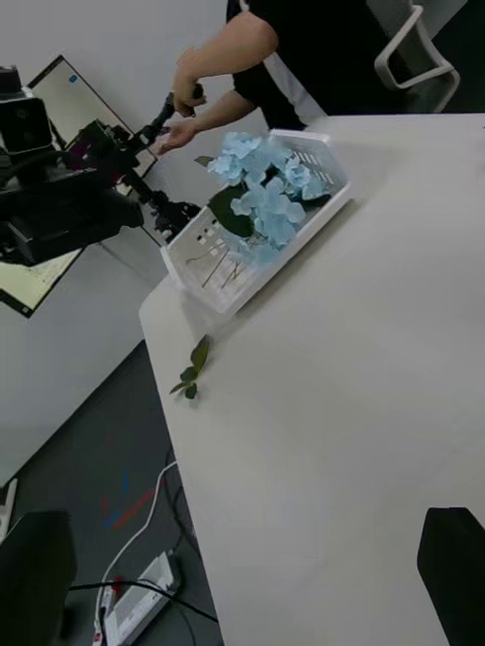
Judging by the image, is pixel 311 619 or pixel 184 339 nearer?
pixel 311 619

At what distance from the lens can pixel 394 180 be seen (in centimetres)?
67.4

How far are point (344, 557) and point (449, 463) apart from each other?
134 millimetres

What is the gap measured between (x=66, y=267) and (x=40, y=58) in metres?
1.035

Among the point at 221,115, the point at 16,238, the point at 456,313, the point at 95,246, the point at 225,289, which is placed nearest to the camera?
the point at 16,238

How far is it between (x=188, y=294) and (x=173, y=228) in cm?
53.8

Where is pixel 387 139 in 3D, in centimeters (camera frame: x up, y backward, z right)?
(36.0, -76.6, 29.2)

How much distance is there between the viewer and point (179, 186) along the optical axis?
7.992 feet

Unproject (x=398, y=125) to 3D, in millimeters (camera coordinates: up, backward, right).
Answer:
(388, -768, 314)

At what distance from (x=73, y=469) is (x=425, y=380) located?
8.035 ft

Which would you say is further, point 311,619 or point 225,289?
point 225,289

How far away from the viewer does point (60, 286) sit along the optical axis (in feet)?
7.841

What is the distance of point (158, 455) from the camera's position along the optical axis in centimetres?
191.9

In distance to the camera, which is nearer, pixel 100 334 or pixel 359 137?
pixel 359 137

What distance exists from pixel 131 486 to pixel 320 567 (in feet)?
5.684

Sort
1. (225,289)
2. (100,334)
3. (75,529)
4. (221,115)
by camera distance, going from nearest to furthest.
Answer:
(225,289) → (221,115) → (75,529) → (100,334)

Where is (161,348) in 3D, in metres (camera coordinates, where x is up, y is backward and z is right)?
(-0.055, -0.891, -0.171)

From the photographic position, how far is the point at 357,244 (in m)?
0.639

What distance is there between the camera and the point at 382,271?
0.567m

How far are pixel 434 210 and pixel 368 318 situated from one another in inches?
7.58

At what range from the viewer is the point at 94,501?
205.2 centimetres

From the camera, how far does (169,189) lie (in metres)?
2.422

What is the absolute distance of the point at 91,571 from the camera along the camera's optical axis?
1750 mm
